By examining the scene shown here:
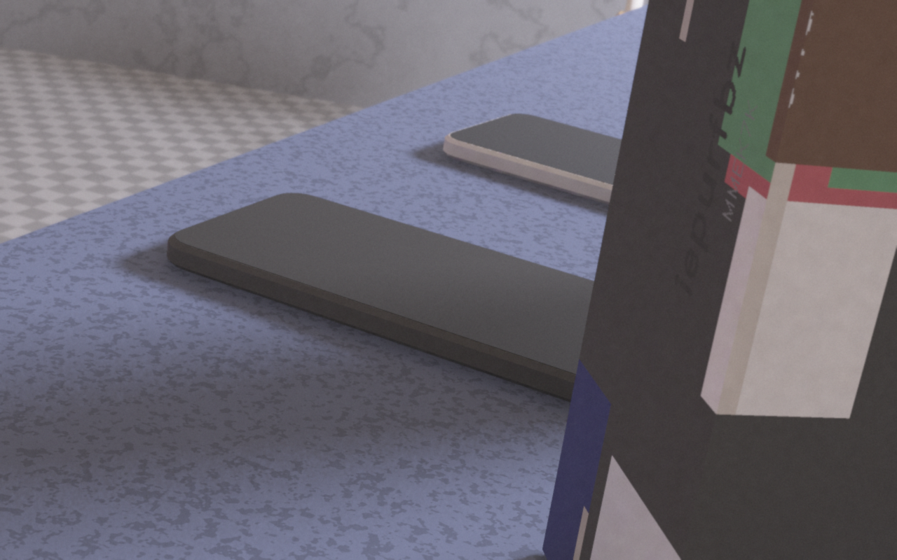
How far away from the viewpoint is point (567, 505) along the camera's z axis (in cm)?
28.3

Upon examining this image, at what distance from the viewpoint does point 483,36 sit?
3.331 meters

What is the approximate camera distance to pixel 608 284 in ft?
0.877

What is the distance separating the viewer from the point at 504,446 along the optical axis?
1.118 feet

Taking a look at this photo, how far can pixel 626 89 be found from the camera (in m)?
0.757

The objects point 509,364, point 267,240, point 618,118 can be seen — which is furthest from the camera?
point 618,118

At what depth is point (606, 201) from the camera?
1.789ft

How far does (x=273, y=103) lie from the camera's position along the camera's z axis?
10.909 ft

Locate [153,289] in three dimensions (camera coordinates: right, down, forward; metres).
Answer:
(-0.086, 0.003, 0.402)

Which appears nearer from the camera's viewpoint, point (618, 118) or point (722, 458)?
point (722, 458)

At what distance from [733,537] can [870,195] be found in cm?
6.1

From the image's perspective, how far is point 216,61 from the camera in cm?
342.2

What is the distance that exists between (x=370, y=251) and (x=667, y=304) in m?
0.204

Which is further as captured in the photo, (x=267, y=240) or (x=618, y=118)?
(x=618, y=118)

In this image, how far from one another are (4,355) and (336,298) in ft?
0.307

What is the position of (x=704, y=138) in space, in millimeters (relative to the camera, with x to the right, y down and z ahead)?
(42, -23, 229)

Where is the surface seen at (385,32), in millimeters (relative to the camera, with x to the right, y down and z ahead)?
(-152, -600, 3353)

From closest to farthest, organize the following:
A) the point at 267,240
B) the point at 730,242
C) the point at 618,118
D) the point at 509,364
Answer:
the point at 730,242 → the point at 509,364 → the point at 267,240 → the point at 618,118

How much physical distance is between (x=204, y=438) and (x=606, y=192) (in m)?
0.261

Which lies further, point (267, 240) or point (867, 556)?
point (267, 240)

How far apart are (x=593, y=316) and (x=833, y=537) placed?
0.065 m

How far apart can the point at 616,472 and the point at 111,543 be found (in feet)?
0.335

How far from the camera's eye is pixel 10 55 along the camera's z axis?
11.143 feet
